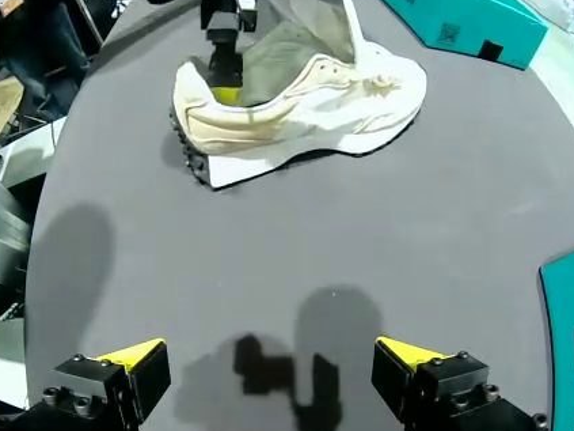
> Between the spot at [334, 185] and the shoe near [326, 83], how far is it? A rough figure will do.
Approx. 10 cm.
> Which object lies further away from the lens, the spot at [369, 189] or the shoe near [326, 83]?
The spot at [369, 189].
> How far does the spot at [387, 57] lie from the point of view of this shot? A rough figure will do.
Approx. 25 cm.
